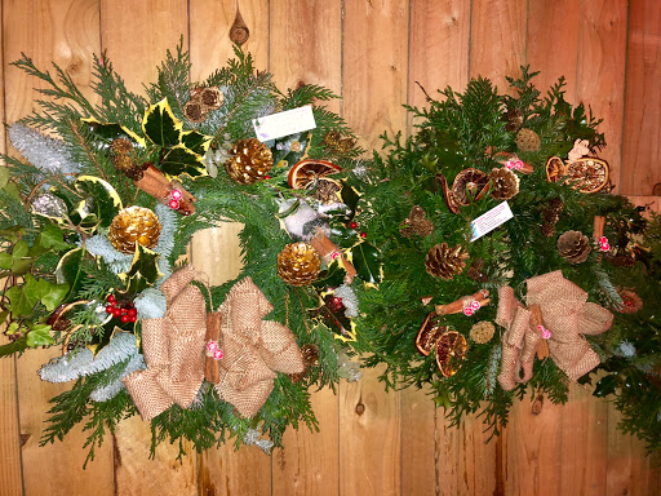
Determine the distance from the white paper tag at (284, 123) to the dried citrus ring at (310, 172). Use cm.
About 6.9 centimetres.
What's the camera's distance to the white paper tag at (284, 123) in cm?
About 81.4 centimetres.
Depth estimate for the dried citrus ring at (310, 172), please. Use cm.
About 80.3 centimetres.
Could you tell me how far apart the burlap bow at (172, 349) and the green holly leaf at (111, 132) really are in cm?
About 25.3 centimetres.
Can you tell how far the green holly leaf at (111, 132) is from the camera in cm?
About 76.0 centimetres.
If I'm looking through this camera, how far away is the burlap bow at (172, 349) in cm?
About 74.5 centimetres.
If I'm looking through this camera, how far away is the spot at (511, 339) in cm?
About 82.5 centimetres.
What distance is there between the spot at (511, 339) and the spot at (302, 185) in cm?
About 31.6 centimetres.
